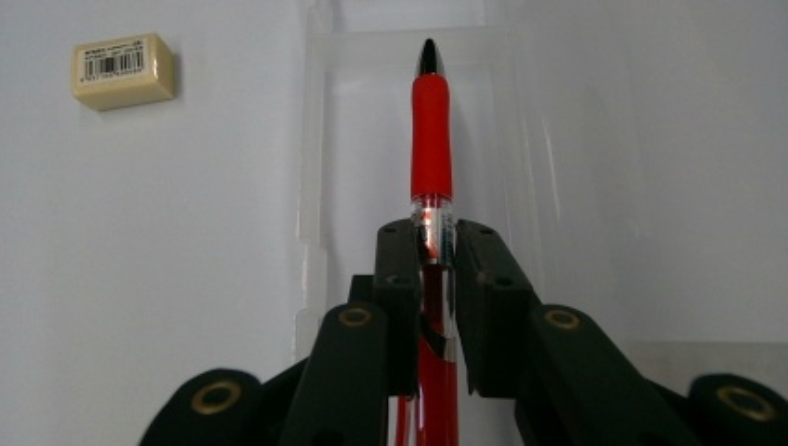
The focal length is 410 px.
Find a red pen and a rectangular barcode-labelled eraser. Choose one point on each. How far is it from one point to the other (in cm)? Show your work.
Red pen: at (433, 415), depth ≈ 8.9 cm
Rectangular barcode-labelled eraser: at (121, 67), depth ≈ 15.1 cm
Difference in the image plane ≈ 15.0 cm
Depth difference = 15.1 - 8.9 = 6.2 cm
Distance = √(difference in the image plane² + depth difference²) = √(15.0² + 6.2²) = 16.2 cm
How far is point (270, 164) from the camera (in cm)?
15.3
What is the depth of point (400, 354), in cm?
7.2
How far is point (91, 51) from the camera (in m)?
0.153
